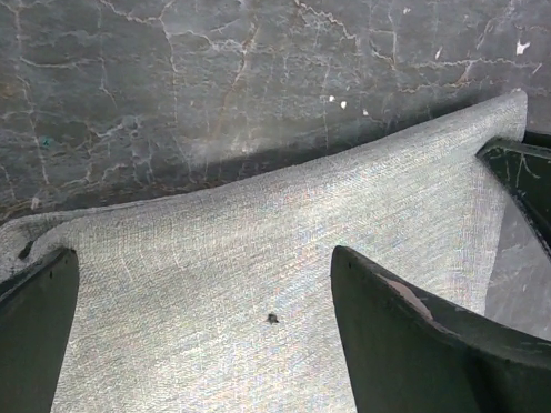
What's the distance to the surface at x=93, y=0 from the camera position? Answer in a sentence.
The distance between the lens and the surface at x=93, y=0 is 12.4 cm.

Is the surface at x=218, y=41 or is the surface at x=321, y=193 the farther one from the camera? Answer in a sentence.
Checking the surface at x=218, y=41 against the surface at x=321, y=193, the farther from the camera turns out to be the surface at x=321, y=193.

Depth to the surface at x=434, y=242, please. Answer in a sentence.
The distance from the camera to the surface at x=434, y=242 is 25.9 cm.

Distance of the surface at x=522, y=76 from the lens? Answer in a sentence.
Looking through the camera, the surface at x=522, y=76 is about 26.5 cm away.

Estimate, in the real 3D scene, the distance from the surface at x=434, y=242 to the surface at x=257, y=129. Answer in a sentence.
Measured in 3D, the distance from the surface at x=434, y=242 to the surface at x=257, y=129 is 13.1 cm.

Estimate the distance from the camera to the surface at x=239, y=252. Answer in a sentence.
The surface at x=239, y=252 appears at a camera distance of 18.1 cm.

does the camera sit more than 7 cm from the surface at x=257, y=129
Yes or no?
yes

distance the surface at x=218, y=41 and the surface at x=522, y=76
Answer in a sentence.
The 3D distance between the surface at x=218, y=41 and the surface at x=522, y=76 comes to 18.4 cm.

